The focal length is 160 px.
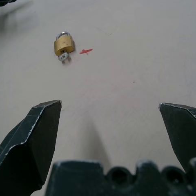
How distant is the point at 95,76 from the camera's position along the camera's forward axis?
0.182m

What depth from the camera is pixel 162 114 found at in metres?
0.100

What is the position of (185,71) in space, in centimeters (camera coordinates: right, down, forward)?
(8.4, -2.6, 15.3)

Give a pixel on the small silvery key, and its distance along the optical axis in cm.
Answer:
(63,56), 20.9 cm

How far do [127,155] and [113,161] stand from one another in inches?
0.47

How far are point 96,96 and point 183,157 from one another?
103 millimetres

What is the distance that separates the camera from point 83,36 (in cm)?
23.4

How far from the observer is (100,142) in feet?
0.453

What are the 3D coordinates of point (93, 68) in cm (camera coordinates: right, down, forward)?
(-0.5, -3.5, 19.1)

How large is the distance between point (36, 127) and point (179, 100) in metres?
0.123

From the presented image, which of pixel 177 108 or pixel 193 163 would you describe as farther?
pixel 177 108

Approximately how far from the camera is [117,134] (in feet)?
0.453

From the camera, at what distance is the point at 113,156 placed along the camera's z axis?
128mm

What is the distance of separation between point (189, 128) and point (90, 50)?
16.7 cm

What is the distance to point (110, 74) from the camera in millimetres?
178

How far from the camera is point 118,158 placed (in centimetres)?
12.6

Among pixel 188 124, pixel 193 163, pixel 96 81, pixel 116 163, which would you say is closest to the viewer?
pixel 193 163

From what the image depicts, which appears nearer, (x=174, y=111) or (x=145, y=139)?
(x=174, y=111)
